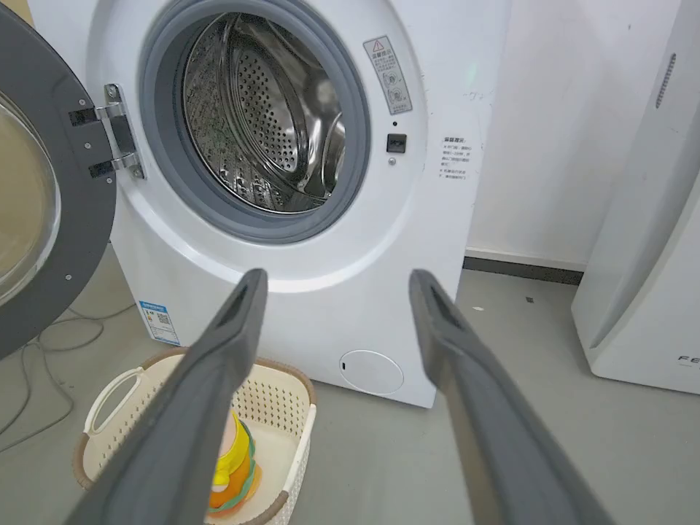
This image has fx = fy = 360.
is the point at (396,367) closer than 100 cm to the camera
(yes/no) yes
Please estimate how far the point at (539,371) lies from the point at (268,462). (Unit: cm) approx. 55.4 cm
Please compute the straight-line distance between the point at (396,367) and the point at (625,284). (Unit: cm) approx. 42.3 cm
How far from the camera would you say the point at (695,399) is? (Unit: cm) approx. 67.6 cm
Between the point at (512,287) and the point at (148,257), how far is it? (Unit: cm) approx. 87.4 cm
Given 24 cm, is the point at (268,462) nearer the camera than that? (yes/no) no
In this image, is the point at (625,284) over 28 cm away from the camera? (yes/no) yes
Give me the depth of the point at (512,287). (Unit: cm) approx. 97.7 cm
